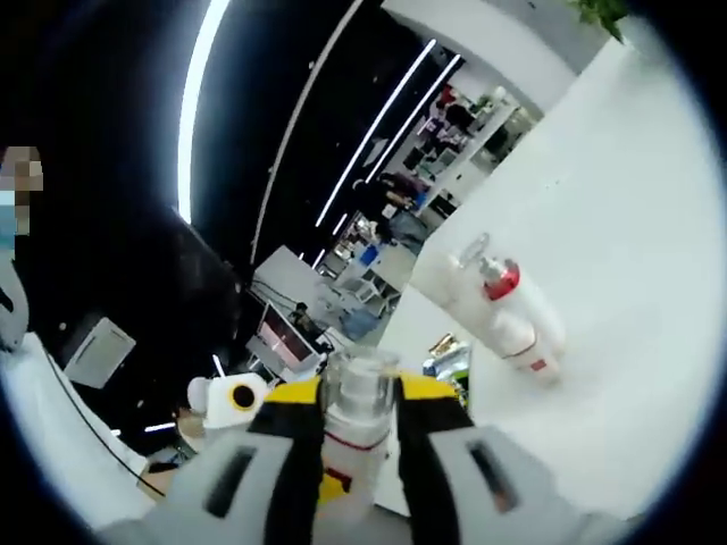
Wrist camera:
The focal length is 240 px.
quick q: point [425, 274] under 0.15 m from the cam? no
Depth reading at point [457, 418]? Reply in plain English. 0.07 m or so.
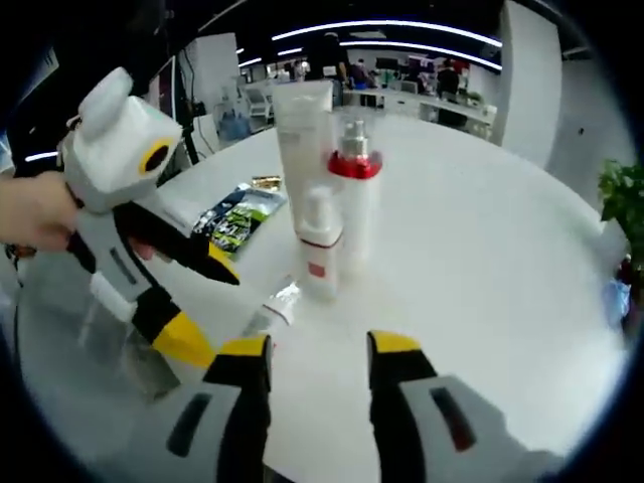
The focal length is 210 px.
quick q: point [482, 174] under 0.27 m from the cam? no
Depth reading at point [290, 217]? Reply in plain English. 0.31 m or so.
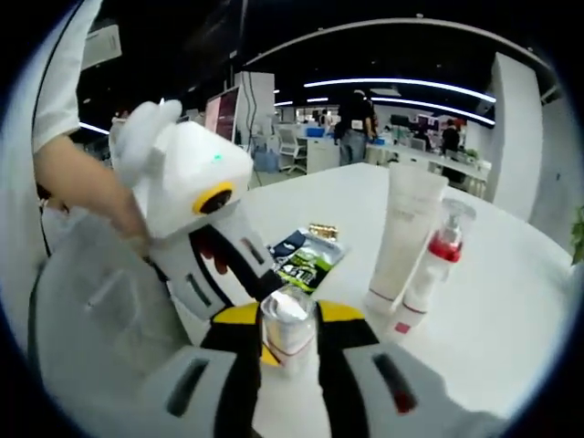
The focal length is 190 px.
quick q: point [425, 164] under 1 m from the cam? no
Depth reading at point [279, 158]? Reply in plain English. 3.60 m or so.
